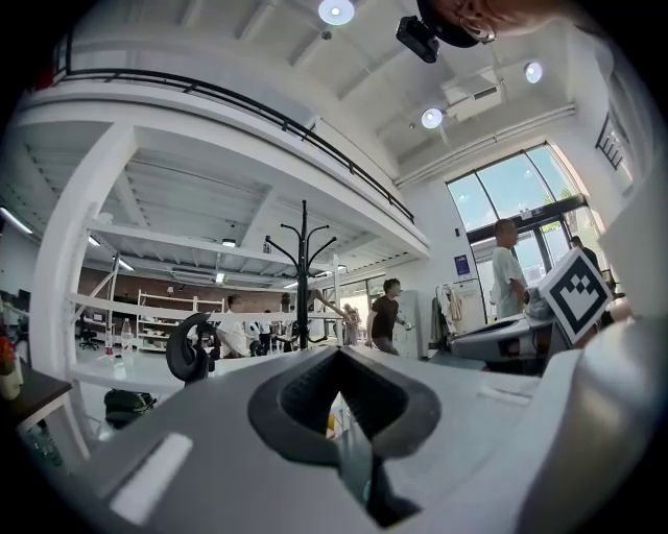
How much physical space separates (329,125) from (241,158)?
2874mm

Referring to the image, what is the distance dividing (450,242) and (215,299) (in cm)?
669.4

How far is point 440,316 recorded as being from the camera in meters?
3.08

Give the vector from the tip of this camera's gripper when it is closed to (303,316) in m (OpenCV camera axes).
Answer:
(-0.161, 0.180, 0.599)

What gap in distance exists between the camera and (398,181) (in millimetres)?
4009

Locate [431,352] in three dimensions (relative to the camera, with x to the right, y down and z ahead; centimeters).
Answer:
(232.2, 207.4, 320.7)

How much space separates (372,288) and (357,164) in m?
3.73

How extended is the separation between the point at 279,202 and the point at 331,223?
92.6 centimetres

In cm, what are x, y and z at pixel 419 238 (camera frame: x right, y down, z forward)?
(185.8, -64.0, 325.4)

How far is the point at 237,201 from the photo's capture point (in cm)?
179.3

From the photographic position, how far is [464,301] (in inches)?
115.78

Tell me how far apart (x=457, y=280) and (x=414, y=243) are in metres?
1.43

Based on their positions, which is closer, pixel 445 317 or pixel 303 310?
pixel 303 310

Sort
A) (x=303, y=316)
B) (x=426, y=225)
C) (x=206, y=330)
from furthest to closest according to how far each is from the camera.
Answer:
(x=426, y=225)
(x=303, y=316)
(x=206, y=330)

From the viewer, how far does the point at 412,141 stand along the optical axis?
356.5 centimetres

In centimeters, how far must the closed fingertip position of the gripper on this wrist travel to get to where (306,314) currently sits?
65.1

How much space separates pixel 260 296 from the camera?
495.5 centimetres

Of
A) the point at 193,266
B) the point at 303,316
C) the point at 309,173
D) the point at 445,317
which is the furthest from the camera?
the point at 445,317

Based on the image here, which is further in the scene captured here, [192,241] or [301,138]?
[301,138]

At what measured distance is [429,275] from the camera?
3618 millimetres

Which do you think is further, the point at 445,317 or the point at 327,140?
the point at 445,317

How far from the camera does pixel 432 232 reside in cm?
368.4

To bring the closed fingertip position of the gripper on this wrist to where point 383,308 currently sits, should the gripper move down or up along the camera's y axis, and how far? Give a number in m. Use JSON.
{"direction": "down", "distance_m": 0.512}

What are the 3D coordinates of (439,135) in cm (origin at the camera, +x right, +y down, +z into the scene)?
(298.6, -379.8, 322.5)

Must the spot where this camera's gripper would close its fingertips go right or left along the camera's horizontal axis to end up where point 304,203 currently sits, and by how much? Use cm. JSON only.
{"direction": "left", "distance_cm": 16.3}

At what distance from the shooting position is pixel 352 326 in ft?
14.31

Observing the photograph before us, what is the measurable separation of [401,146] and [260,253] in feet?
16.59
